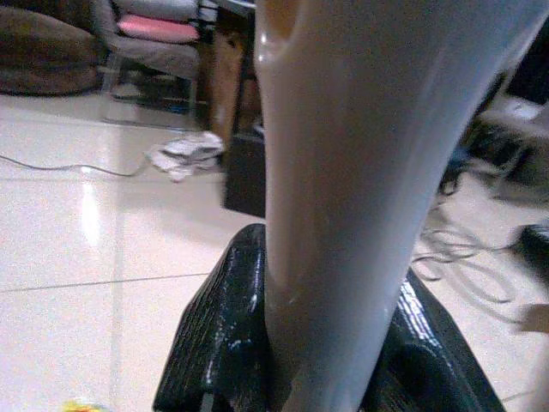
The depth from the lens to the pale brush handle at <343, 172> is 5 cm.
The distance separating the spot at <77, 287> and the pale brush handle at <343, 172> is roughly 100 cm.
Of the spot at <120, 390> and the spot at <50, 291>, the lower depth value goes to the spot at <120, 390>.
